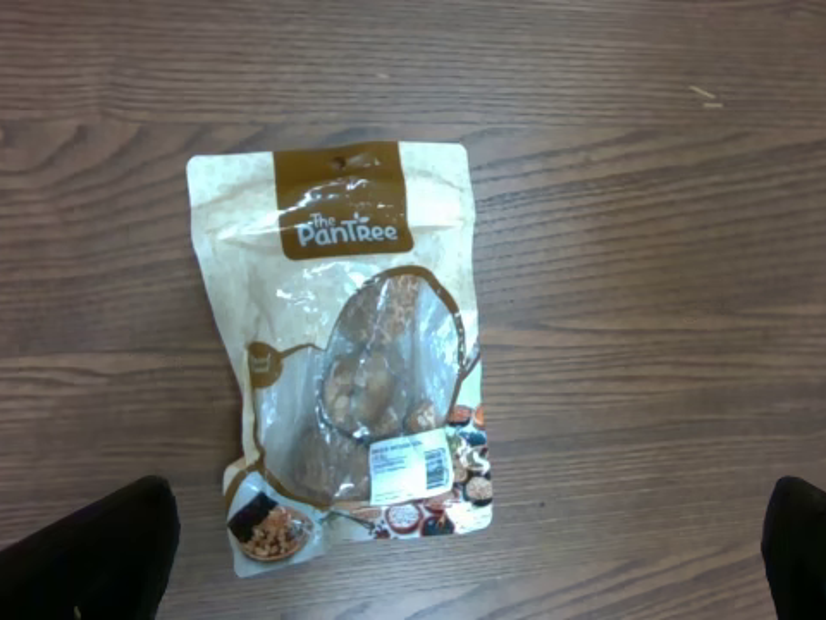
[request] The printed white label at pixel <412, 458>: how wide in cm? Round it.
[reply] That'd be about 5 centimeters.
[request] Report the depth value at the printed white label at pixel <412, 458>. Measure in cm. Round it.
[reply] The depth is 31 centimeters.
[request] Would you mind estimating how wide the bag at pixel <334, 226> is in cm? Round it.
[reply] I'd estimate 13 centimeters.
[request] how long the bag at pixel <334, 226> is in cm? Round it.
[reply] It's about 22 centimeters long.
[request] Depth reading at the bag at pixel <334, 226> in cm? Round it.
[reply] It's roughly 30 centimeters from the lens.
